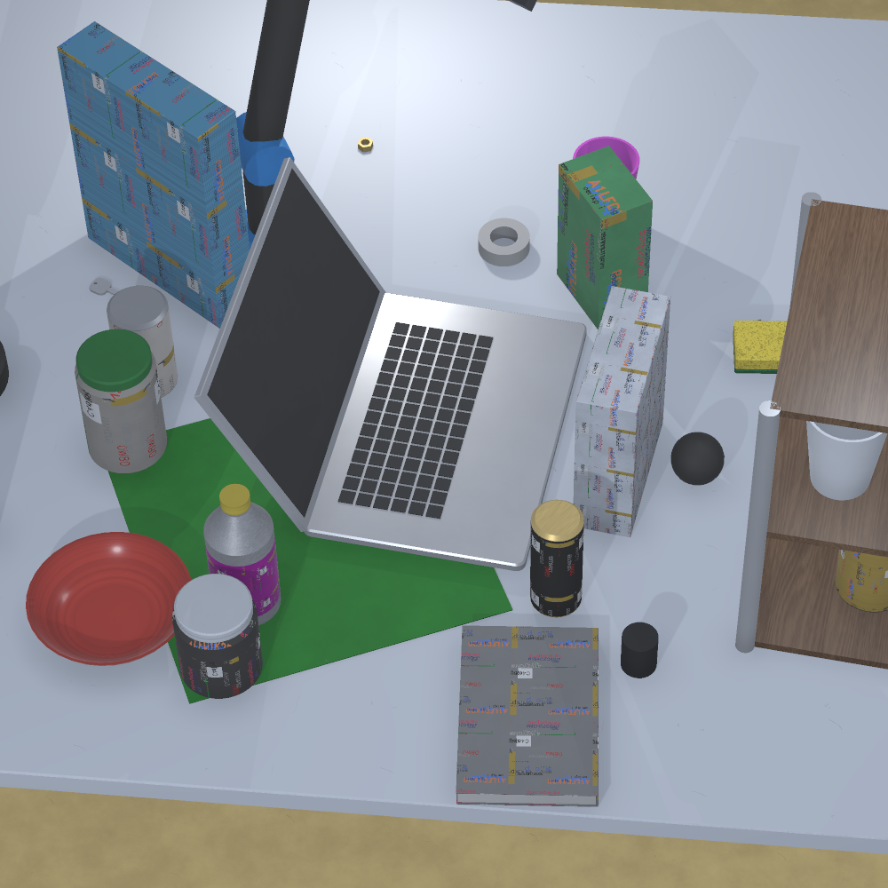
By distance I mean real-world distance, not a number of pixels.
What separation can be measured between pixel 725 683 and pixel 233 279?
28.71 inches

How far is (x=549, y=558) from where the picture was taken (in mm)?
2812

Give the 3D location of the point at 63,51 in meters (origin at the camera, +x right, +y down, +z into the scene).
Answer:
(-0.408, -0.422, 3.026)

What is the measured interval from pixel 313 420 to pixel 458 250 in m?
0.341

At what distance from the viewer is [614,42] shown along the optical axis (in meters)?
3.455

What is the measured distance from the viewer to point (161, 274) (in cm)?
318.0

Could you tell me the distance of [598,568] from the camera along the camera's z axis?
115.34 inches

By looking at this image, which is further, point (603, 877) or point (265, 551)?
point (603, 877)

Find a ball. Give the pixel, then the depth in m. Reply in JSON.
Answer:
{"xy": [697, 458], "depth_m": 2.958}

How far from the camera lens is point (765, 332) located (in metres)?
3.106

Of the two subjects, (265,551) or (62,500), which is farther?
(62,500)

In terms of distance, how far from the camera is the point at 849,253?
2708mm

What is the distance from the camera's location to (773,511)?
273.4 cm

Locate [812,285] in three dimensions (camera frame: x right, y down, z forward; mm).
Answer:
(351, -151, 2682)

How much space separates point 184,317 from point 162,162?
22.1 centimetres

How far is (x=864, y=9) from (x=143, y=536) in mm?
2296

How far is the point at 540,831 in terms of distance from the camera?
3.748 m

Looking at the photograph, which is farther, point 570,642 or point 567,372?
point 567,372
